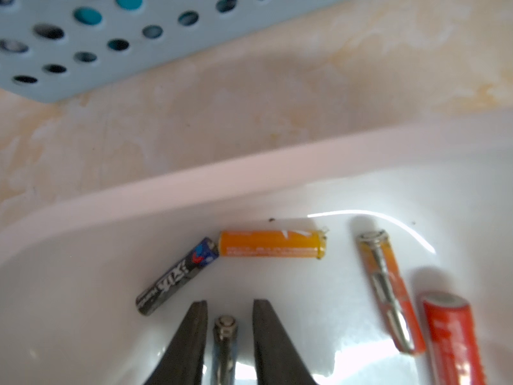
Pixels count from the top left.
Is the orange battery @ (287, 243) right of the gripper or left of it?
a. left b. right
b. right
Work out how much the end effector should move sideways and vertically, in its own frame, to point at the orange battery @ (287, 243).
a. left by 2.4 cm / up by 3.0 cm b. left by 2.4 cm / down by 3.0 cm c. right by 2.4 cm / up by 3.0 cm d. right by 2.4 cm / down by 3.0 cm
c. right by 2.4 cm / up by 3.0 cm
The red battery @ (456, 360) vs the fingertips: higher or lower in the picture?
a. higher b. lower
b. lower
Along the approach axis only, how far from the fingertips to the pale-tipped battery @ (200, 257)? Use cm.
1.1 cm
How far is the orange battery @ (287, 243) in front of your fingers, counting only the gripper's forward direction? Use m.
0.007 m
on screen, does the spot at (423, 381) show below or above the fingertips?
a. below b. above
a. below
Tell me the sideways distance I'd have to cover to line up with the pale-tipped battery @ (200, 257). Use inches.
left by 0.5 in
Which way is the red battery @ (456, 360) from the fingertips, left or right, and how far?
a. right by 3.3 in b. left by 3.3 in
a. right by 3.3 in
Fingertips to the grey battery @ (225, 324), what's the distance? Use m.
0.005 m
